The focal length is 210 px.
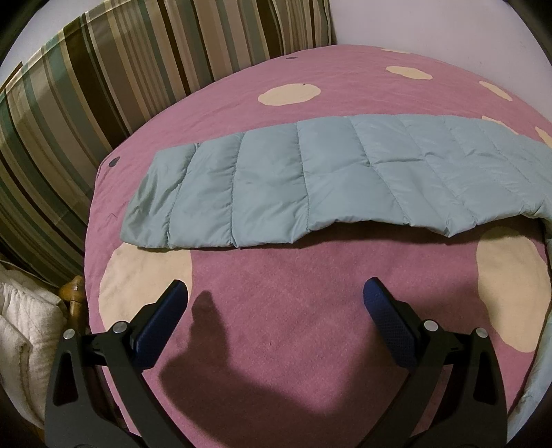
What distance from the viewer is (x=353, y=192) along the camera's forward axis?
0.117m

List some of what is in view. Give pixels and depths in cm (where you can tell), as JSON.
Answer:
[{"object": "wooden post", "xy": [72, 289]}, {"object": "pale blue quilted puffer jacket", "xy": [311, 179], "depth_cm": 13.7}, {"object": "pink bedspread", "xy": [276, 338], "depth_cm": 9.1}]

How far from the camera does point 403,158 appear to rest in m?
0.131

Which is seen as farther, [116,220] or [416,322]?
[116,220]

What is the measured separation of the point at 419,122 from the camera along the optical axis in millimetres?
152

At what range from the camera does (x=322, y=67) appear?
37.8 cm

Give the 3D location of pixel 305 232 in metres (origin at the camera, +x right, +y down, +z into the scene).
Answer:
(0.014, 0.003, 0.113)

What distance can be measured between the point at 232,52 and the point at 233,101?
1.166 ft

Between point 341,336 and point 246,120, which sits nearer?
point 341,336

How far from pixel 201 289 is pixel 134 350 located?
62 mm

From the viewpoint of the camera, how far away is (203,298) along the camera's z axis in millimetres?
111

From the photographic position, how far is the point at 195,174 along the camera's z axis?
0.161 m

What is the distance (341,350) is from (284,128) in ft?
0.578

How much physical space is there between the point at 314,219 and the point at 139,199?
145 millimetres

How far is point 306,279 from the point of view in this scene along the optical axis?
0.107 metres

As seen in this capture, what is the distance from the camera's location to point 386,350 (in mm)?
77

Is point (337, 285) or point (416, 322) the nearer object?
point (416, 322)

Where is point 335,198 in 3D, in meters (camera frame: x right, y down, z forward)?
(0.032, -0.016, 0.118)
